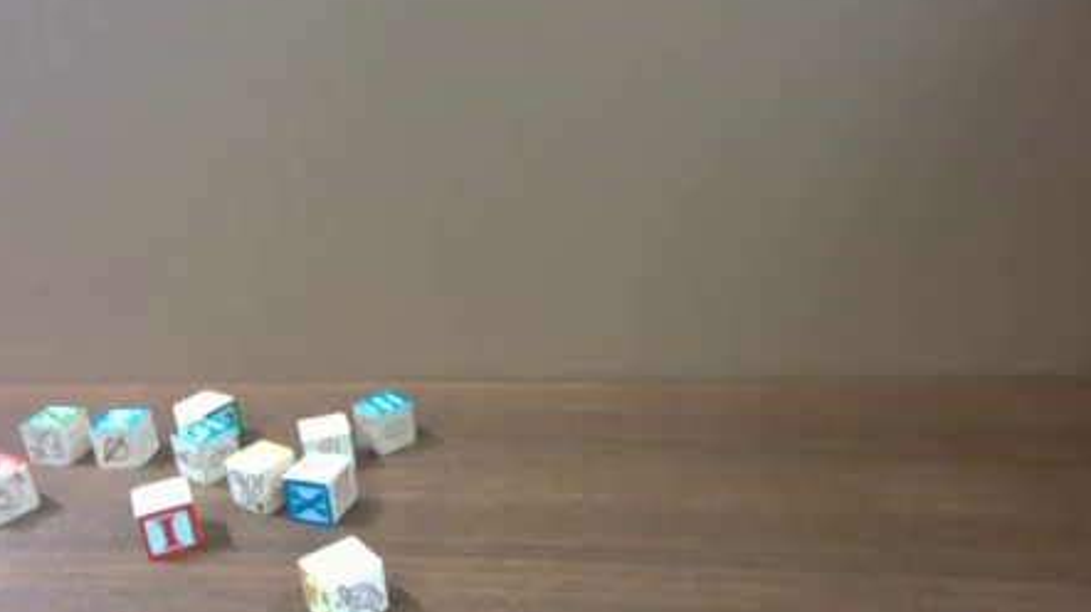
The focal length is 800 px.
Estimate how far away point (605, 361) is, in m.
0.64
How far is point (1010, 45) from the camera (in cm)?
53.1
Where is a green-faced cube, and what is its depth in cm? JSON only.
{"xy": [58, 442], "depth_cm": 53.3}
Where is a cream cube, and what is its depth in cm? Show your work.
Location: (260, 462)
Edge pixels: (247, 507), (265, 443)
Apparent size = √((265 − 247)² + (507 − 443)²) = 66 px
Real size ≈ 3.9 cm
Distance = focal length × real size ÷ apparent size = 800 × 3.9 ÷ 66 = 47.3 cm
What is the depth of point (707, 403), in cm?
58.9
